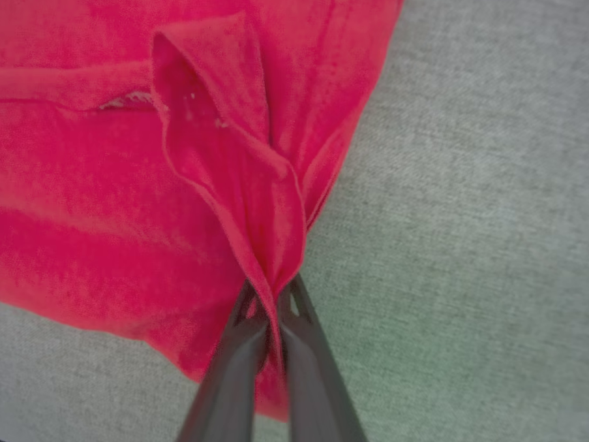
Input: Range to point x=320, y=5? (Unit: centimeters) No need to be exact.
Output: 9
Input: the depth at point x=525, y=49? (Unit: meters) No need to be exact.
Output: 0.09
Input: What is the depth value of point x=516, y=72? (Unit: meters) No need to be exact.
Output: 0.09
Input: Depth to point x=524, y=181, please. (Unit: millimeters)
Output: 95
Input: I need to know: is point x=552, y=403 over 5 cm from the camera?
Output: yes
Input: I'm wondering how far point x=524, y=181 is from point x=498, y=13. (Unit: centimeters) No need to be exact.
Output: 5
